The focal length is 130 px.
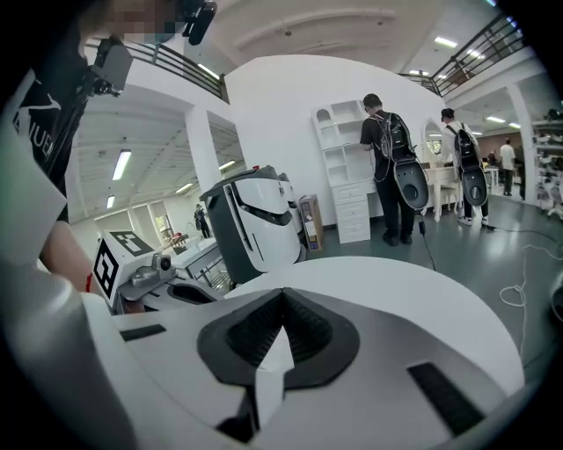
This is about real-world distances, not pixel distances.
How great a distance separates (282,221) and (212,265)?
107.1 centimetres

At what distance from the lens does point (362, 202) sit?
1.44m

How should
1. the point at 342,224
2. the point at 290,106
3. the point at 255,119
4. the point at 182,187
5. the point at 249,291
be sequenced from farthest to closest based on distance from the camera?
the point at 182,187 → the point at 255,119 → the point at 290,106 → the point at 342,224 → the point at 249,291

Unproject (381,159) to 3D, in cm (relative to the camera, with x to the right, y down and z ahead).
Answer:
(96.6, -64.0, 105.5)

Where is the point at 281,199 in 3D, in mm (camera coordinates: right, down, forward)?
(-9, -216, 1110)

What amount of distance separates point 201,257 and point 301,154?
201.6 centimetres

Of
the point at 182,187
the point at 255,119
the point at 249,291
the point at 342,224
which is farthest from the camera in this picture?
the point at 182,187

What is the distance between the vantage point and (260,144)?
2101 mm

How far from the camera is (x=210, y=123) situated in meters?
1.82

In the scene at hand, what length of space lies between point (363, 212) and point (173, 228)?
719.4 centimetres

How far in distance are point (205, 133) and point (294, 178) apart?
1500 millimetres

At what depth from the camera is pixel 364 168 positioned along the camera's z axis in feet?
5.67

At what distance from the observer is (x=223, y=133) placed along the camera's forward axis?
2.57 meters

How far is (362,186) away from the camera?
1385 millimetres

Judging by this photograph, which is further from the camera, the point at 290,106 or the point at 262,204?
the point at 290,106

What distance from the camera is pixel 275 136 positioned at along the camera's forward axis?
199.1cm

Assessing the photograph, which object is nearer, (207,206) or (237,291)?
(237,291)

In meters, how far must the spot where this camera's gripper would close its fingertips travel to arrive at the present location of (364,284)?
0.21

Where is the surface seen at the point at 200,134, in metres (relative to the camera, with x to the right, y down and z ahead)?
(-1.084, -1.187, 1.376)

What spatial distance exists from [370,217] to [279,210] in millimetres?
1765

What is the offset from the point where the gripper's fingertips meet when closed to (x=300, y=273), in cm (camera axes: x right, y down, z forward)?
(4.9, 6.7, 20.5)

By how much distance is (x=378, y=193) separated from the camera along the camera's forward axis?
1.26m

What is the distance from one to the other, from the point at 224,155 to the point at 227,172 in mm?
1198

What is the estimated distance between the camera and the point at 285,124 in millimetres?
1881

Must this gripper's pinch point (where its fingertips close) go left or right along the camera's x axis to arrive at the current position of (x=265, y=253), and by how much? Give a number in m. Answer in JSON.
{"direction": "left", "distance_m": 0.133}

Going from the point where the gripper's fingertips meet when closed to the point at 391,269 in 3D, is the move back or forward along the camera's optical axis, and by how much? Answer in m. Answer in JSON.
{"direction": "forward", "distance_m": 0.113}

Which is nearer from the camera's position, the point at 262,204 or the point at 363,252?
the point at 262,204
